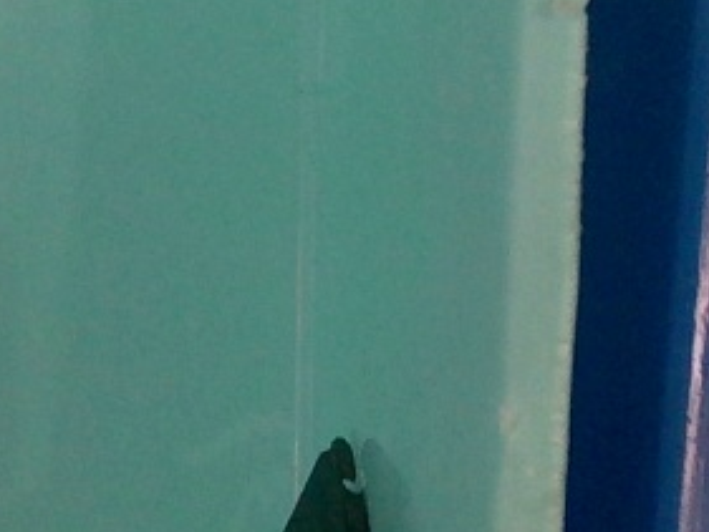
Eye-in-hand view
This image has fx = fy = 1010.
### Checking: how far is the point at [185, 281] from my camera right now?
Maybe 0.156m.

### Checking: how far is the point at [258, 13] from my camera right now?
Maybe 0.158m.

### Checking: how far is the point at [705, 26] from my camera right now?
Maybe 0.132m.

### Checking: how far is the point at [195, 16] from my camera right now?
Maybe 0.156m.

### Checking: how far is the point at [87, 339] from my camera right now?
Maybe 0.155m.

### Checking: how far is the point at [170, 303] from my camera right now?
Maybe 0.156m.

